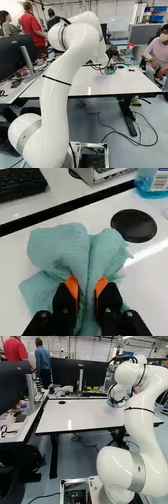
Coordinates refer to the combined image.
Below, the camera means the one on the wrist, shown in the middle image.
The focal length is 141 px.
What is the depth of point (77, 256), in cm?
14.8
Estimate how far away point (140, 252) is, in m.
0.246
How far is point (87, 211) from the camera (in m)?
0.303
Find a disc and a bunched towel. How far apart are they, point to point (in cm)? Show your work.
Disc: at (134, 225), depth ≈ 27.7 cm
Bunched towel: at (62, 248), depth ≈ 15.9 cm
Gap in the image plane ≈ 13.2 cm
Depth gap = 27.7 − 15.9 = 11.8 cm
Straight-line distance = √(gap in the image plane² + depth gap²) = √(13.2² + 11.8²) = 17.7 cm
